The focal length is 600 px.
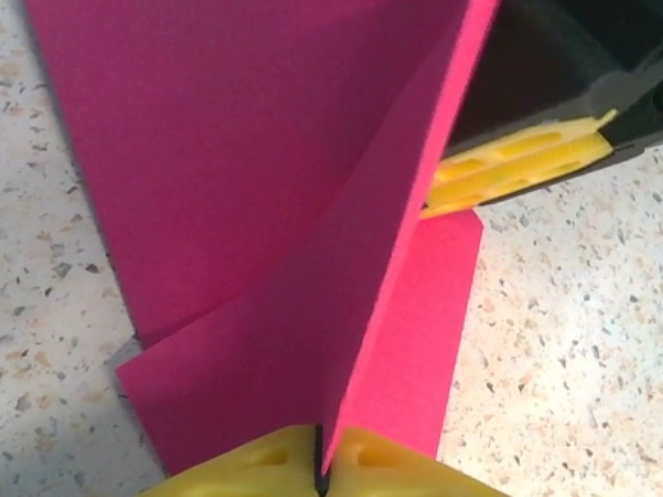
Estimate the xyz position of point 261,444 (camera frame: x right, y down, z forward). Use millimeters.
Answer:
(-10, 27, 82)

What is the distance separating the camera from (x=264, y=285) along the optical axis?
0.335ft

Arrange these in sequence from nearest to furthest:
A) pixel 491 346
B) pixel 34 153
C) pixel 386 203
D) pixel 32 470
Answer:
pixel 386 203
pixel 32 470
pixel 34 153
pixel 491 346

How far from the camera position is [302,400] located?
0.312ft

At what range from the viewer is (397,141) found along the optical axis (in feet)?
0.259

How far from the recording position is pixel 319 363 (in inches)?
3.61

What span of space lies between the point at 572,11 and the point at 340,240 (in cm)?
4.5

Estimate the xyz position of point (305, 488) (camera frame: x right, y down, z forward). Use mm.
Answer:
(-3, 29, 72)

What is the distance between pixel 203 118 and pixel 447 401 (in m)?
0.083

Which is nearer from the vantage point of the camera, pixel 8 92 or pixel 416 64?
pixel 416 64

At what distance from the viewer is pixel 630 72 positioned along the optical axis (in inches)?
3.09

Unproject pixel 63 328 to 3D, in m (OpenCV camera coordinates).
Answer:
(-0.052, 0.015, 0.113)

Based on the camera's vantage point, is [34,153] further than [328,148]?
Yes

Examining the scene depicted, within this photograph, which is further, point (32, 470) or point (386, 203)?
point (32, 470)

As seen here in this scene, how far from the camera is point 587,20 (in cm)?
8.0

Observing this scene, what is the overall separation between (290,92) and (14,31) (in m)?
0.084

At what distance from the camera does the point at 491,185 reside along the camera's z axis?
0.129 metres

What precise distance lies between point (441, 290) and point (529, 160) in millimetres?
42

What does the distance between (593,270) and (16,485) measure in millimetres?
154

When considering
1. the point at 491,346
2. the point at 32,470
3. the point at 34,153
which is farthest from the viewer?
the point at 491,346

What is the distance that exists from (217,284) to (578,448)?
0.097m

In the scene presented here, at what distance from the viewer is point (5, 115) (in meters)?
0.128

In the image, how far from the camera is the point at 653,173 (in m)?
0.208
